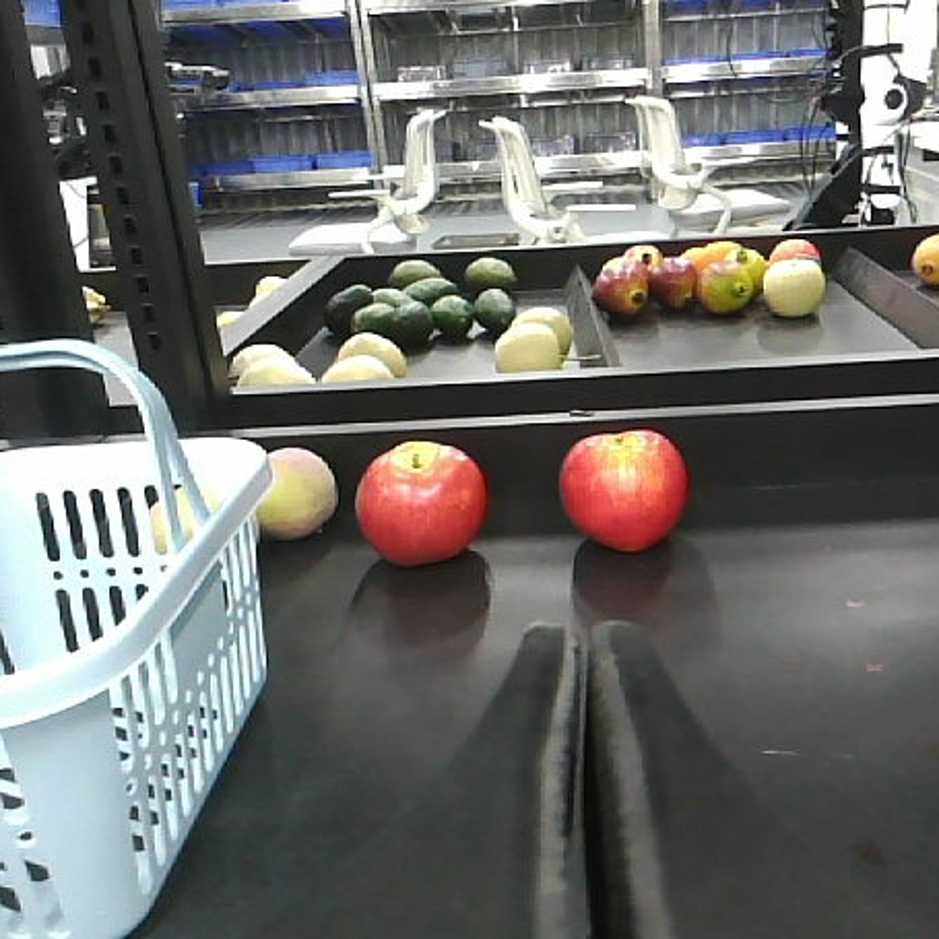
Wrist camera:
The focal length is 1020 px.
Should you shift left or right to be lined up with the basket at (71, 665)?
Going by the photo, left.
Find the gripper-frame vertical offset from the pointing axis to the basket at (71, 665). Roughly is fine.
Move 14cm down.
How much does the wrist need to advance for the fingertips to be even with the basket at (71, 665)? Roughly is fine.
Close to 23cm.
